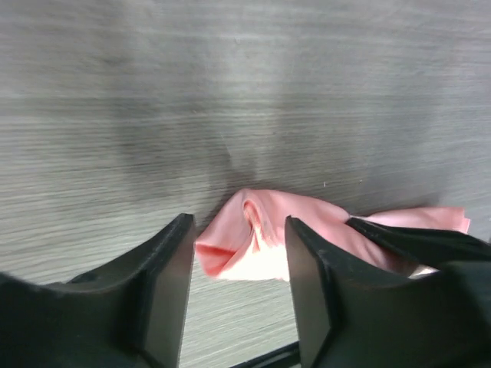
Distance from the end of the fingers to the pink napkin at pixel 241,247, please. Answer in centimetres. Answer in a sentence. The separation between the fingertips and the pink napkin at pixel 241,247 measures 3 centimetres.
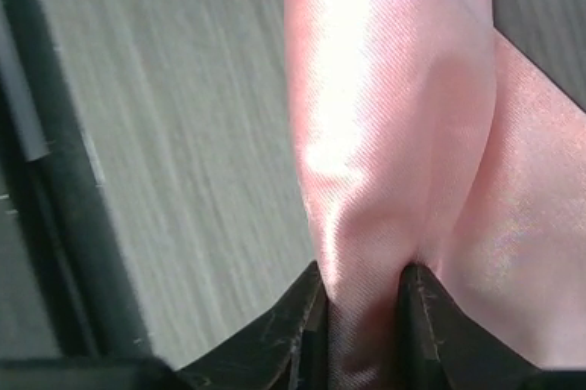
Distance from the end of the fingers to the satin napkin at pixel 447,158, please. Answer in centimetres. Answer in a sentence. The separation between the fingertips and the satin napkin at pixel 447,158 measures 4 centimetres.
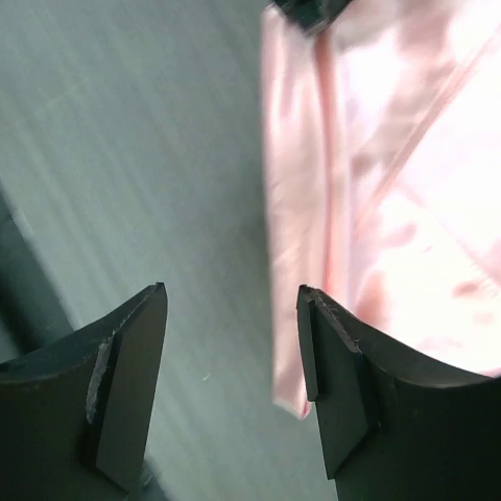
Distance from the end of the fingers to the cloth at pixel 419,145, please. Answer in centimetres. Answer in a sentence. The separation between the fingertips and the cloth at pixel 419,145 measures 16 centimetres.
